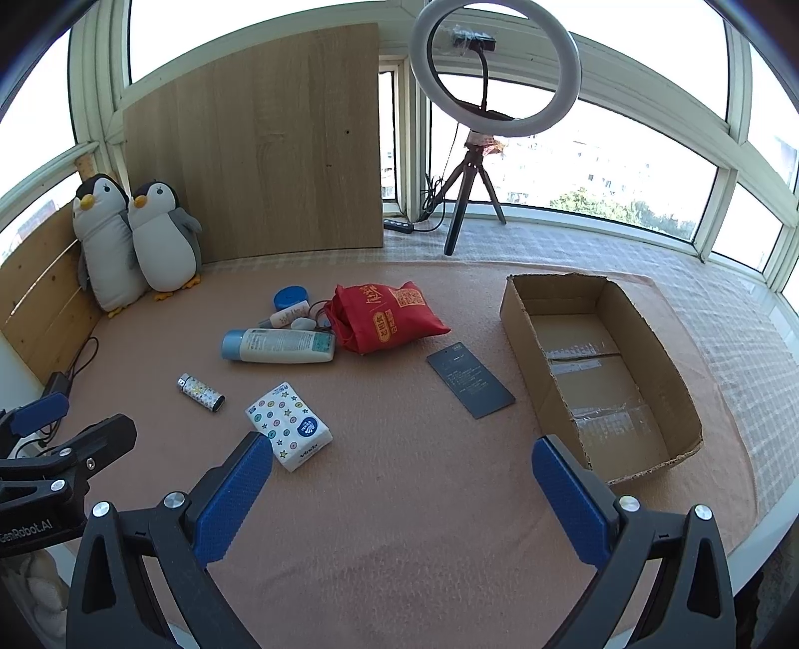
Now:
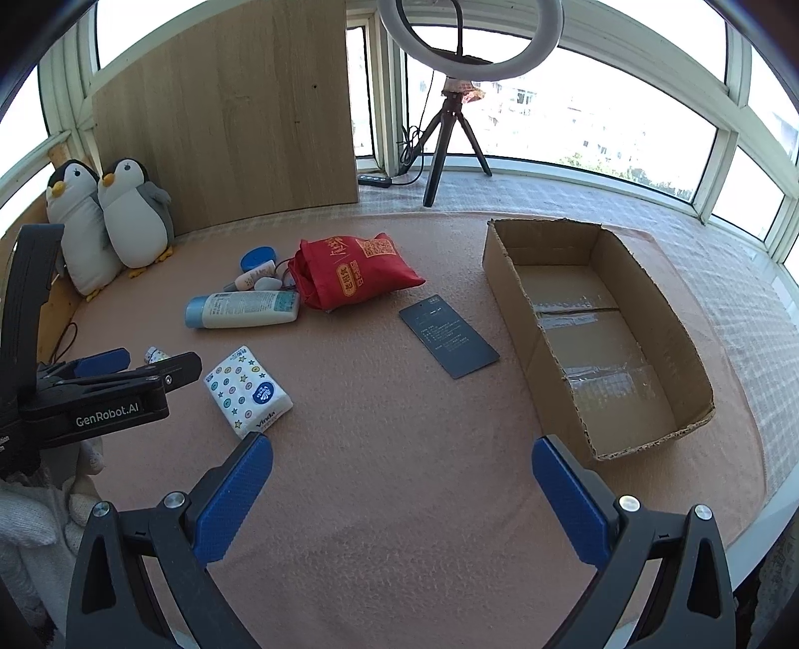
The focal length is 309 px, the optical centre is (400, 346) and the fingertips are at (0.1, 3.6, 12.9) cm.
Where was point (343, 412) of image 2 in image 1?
[378, 447]
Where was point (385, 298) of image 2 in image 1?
[414, 344]
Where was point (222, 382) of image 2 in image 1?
[266, 415]
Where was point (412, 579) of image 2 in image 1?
[440, 591]
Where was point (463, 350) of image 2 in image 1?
[484, 393]
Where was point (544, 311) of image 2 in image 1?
[553, 358]
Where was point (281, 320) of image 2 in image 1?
[318, 360]
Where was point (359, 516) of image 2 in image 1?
[393, 537]
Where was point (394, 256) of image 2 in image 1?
[423, 307]
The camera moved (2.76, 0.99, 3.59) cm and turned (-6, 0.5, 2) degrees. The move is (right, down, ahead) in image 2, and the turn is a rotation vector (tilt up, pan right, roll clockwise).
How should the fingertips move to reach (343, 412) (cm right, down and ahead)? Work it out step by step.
In image 1: (378, 447)
Lens distortion: small
Without the rotation = (378, 447) rotated by (6, -0.5, -2) degrees = (379, 413)
Disparity in x = 379 - 343 = 36 px
Pixels from centre = 379 - 400 = -21 px
Depth = (focal length * move right - pixels from centre * move ahead) / disparity = (309 * 2.76 - (-21) * 3.59) / 36 = (852.84 - (-75.39)) / 36 = 928.23 / 36 = 25.8 cm
Right of the camera ≈ -4.9 cm
Down from the camera ≈ 5.7 cm
From the fingertips = (right, down, depth) - fingertips = (-4.9, 5.7, 25.8) - (0.1, 3.6, 12.9) = (-5.0, 2.1, 12.9) cm
Would closing now pinch that exact spot? no
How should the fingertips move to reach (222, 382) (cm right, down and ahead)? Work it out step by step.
In image 1: (266, 415)
Lens distortion: too large to triangulate
Depth by eye ≈ 23.7 cm
Right of the camera ≈ -15.6 cm
Down from the camera ≈ 3.2 cm
From the fingertips = (right, down, depth) - fingertips = (-15.6, 3.2, 23.7) - (0.1, 3.6, 12.9) = (-15.7, -0.4, 10.8) cm
Would closing now pinch that exact spot? no
